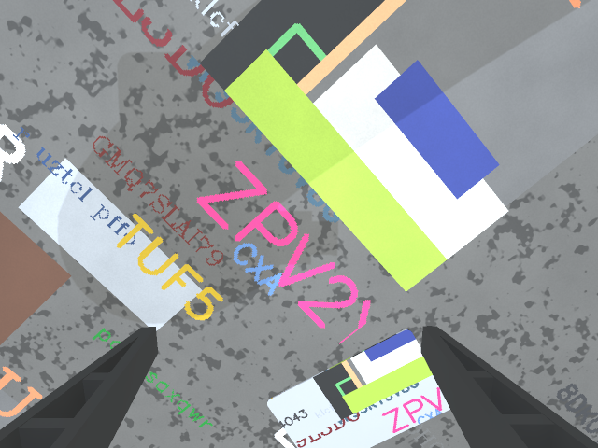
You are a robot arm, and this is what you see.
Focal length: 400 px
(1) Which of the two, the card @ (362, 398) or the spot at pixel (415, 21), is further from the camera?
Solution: The card @ (362, 398).
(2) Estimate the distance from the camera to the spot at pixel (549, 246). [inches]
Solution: 7.6 in.
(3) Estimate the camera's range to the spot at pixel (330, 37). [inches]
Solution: 6.7 in.
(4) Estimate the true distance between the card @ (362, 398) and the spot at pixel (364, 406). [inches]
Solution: 0.2 in.
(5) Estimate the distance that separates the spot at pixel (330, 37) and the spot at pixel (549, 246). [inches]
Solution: 5.6 in.
